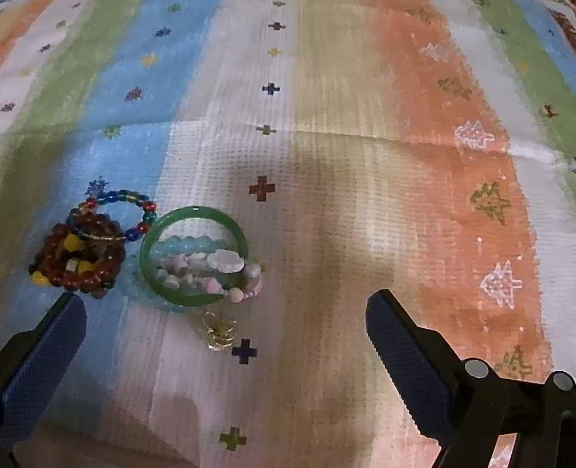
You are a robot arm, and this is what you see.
- Is distance camera to pixel <261, 443> smaller than 4 in?
[A] Yes
[B] No
- B
- For this photo, is pixel <525, 167> or pixel <64, 427> closer to the camera?
[A] pixel <525, 167>
[B] pixel <64, 427>
- B
- distance camera pixel <398, 75>
[A] 12.7 in
[B] 18.0 in
- A
- If I'm looking through this camera, how far away is pixel <257, 201>?
[A] 10.0 in
[B] 17.8 in
[C] 31.7 in
[D] 5.6 in
- A
- Hey, which is nearer the camera, pixel <462, 202> or pixel <195, 9>?
[A] pixel <462, 202>
[B] pixel <195, 9>
- A
- Measure pixel <261, 443> to pixel <64, 427>, straight line.
[A] 9.8 in
[B] 5.3 in
- B
- What is the true 3D distance from pixel <398, 75> to pixel <462, 202>?
[A] 5.9 in
[B] 3.2 in
[C] 1.8 in
[D] 1.0 in
- A
